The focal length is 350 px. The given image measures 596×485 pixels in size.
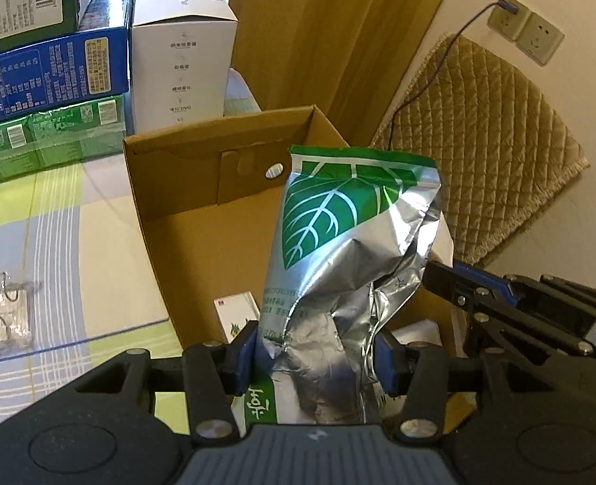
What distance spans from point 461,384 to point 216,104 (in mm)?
471

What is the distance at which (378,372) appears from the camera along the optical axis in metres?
0.112

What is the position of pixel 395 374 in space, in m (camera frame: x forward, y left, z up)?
(0.094, -0.028, -0.038)

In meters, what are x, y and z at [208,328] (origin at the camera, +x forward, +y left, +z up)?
(0.337, 0.091, -0.086)

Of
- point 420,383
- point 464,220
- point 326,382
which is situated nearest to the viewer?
point 420,383

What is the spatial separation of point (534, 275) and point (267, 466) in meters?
0.785

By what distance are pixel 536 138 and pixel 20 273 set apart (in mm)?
811

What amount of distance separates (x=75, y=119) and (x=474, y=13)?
0.788 m

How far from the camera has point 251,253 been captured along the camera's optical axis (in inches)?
15.71

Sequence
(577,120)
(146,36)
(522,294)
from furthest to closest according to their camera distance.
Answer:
1. (577,120)
2. (146,36)
3. (522,294)

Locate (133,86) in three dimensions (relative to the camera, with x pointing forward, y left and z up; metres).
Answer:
(0.376, 0.210, 0.196)

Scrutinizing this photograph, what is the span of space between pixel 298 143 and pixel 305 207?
287 millimetres

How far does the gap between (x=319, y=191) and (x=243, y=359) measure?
0.071 metres

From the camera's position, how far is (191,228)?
1.301ft

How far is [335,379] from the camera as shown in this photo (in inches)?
4.55

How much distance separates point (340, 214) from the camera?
13.0cm

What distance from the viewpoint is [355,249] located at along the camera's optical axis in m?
0.124

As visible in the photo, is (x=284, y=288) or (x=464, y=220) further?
(x=464, y=220)

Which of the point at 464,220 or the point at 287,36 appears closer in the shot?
the point at 287,36

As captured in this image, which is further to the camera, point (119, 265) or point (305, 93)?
point (305, 93)

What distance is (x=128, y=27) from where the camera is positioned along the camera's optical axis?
0.999ft

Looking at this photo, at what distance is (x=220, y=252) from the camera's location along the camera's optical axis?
390 mm

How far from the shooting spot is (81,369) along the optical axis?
0.278m
